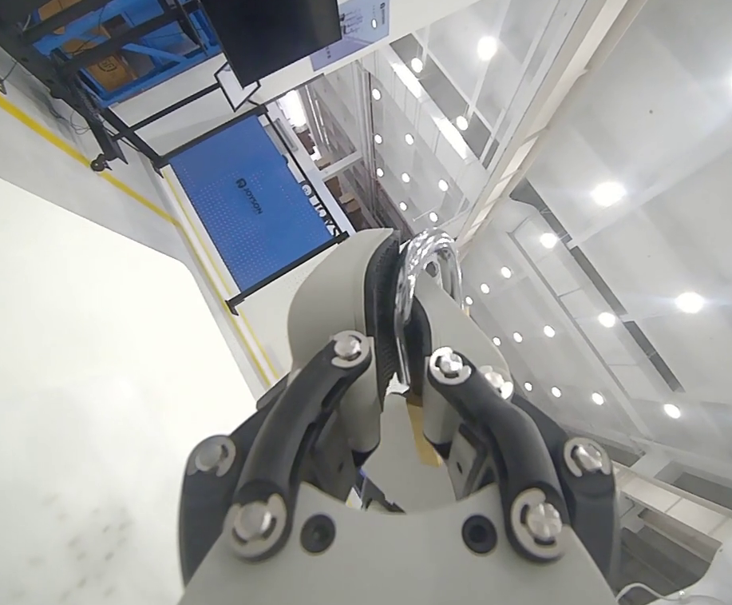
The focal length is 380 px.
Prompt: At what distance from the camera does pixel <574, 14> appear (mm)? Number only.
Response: 4949

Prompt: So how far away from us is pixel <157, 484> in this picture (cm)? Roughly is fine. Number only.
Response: 36

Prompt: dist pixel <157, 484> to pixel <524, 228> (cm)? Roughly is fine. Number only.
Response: 931

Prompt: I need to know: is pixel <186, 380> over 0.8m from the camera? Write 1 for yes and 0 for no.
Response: 0

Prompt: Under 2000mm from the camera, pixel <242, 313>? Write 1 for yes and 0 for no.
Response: 0

